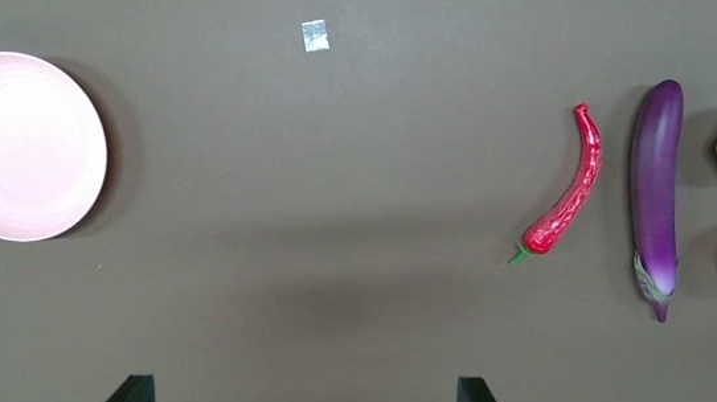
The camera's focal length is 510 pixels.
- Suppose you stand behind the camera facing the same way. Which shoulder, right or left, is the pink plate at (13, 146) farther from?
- Right.
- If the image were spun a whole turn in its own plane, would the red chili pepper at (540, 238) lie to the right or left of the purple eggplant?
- Left.
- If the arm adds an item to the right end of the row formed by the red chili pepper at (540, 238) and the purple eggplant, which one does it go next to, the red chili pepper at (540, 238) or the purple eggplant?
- The purple eggplant.
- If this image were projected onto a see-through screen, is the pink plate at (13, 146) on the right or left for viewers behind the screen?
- Right.
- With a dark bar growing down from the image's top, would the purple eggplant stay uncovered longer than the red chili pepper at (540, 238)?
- No.
